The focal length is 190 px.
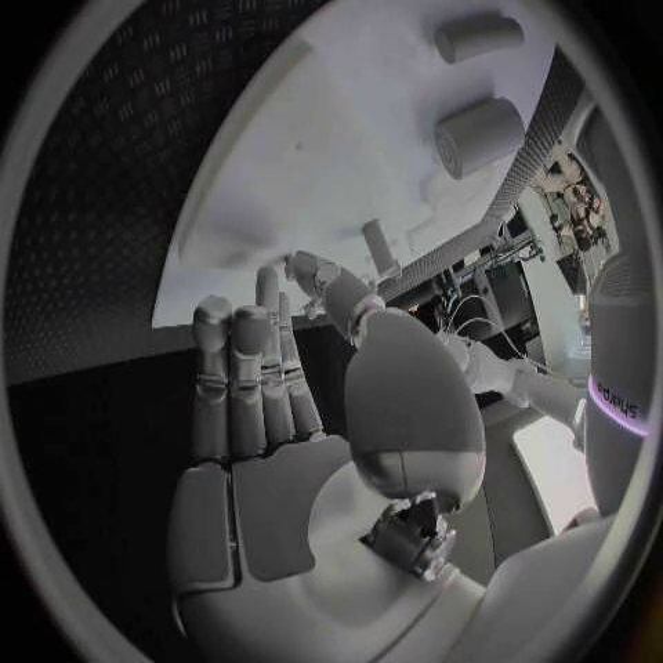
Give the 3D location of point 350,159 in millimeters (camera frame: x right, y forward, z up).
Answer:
(12, 81, 71)

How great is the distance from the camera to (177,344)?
0.688ft

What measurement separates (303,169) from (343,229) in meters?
0.067

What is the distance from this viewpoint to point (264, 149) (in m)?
0.058

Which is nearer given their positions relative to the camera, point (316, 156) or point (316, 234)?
point (316, 156)

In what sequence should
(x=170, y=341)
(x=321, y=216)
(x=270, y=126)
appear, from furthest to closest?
(x=170, y=341) → (x=321, y=216) → (x=270, y=126)

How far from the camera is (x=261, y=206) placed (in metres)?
0.085

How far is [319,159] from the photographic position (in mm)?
74

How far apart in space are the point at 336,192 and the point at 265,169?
46 millimetres

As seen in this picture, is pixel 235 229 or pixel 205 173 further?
pixel 235 229

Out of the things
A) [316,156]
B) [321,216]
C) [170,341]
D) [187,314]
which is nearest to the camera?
[316,156]

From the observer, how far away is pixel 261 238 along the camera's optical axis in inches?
4.17

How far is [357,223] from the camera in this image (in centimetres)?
13.7

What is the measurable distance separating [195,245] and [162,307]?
0.292 ft

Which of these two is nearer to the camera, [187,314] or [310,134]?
[310,134]

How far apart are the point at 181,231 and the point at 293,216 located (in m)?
0.065

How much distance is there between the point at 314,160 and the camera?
2.88 inches

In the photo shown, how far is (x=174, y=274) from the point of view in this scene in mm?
104

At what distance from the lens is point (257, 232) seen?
0.100 meters

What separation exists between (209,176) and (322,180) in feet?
0.183

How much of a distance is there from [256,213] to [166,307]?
119mm

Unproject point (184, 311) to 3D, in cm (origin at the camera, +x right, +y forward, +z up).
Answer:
(-14.0, 15.2, 1.6)

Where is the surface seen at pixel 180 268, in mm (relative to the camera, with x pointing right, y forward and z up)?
(-101, 103, 35)
